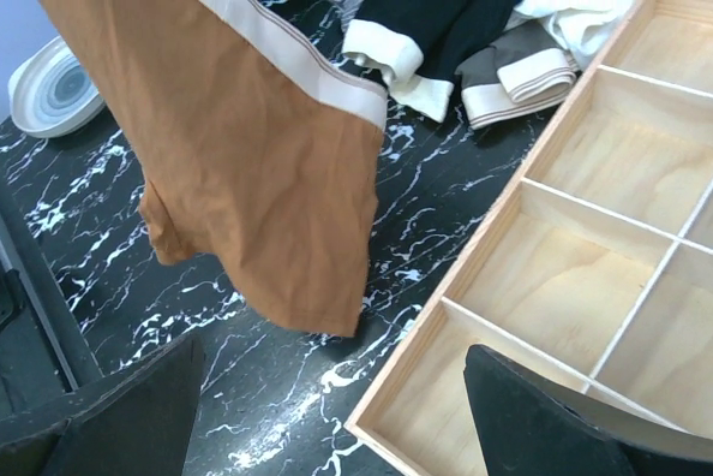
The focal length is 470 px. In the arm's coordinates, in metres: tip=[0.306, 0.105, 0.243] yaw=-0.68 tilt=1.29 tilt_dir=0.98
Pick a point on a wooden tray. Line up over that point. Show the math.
Wooden tray: at (583, 275)
Where the gripper would land: (423, 435)
Offset right in the picture: about 0.129 m
Offset up in the picture: about 0.109 m
Picture right, in the arm's axes = (cos(yaw), sin(yaw)) = (cos(-0.68), sin(-0.68)) = (0.778, -0.629)
Picture up, in the arm's axes = (-sin(yaw), cos(yaw)) = (0.629, 0.778)
Move = offset right * picture right + offset up * picture up = 0.129 * (0.778, -0.629) + 0.109 * (0.629, 0.778) = (0.169, 0.004) m
Target = tip + move = (0.306, 0.105) + (0.169, 0.004) = (0.475, 0.109) m
Length of the move = sqrt(0.169^2 + 0.004^2) = 0.169 m
Already lined up (within 0.02 m)? 0.169 >= 0.02, so no
